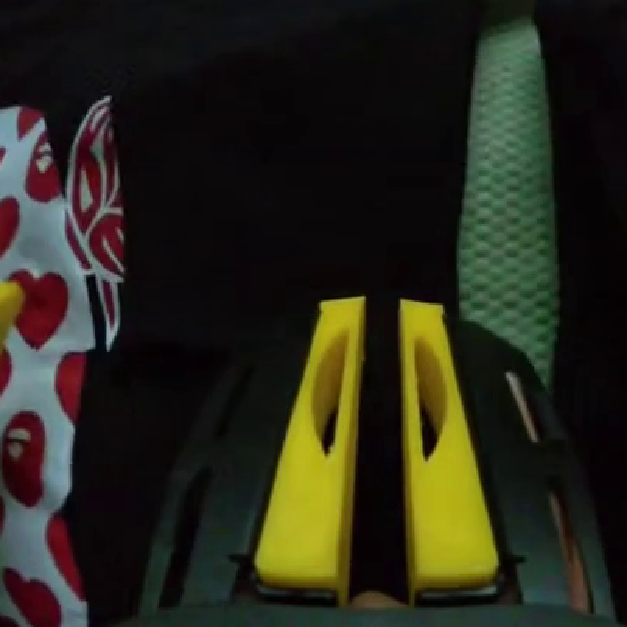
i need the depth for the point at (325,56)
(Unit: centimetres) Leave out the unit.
18

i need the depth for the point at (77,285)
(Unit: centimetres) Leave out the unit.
20

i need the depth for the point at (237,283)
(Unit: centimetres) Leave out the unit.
18

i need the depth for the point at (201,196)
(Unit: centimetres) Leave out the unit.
19

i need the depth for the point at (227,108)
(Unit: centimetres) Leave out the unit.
19

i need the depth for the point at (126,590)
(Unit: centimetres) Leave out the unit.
16

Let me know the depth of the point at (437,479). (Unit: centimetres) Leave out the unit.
7

